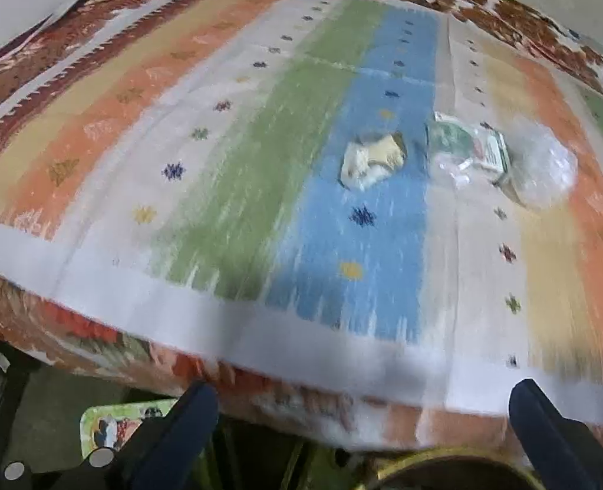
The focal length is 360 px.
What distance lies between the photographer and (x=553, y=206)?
1.211 ft

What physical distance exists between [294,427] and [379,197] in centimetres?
22.2

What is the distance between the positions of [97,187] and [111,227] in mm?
59

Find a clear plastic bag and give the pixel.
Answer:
[543,166]

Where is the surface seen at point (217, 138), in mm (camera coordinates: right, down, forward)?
(-92, -113, 370)

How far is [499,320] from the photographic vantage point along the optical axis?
0.27 metres

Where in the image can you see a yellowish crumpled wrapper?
(372, 160)

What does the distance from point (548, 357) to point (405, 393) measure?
139mm

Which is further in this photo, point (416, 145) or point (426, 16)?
point (426, 16)

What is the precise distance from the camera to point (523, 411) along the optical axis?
3.41 inches

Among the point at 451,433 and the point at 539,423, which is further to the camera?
the point at 451,433

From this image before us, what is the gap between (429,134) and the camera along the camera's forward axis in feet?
1.31

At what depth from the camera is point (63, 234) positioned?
0.938ft

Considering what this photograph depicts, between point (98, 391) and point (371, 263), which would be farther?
point (98, 391)

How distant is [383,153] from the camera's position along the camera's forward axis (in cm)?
33.1

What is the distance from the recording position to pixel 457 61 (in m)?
0.57

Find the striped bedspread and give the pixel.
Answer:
(251, 178)

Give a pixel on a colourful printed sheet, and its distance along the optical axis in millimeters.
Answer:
[308, 160], 360 millimeters

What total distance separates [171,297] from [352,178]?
7.36 inches

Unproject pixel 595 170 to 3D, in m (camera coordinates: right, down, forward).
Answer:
(0.469, -0.140, 0.440)

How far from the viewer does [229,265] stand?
28.3 cm
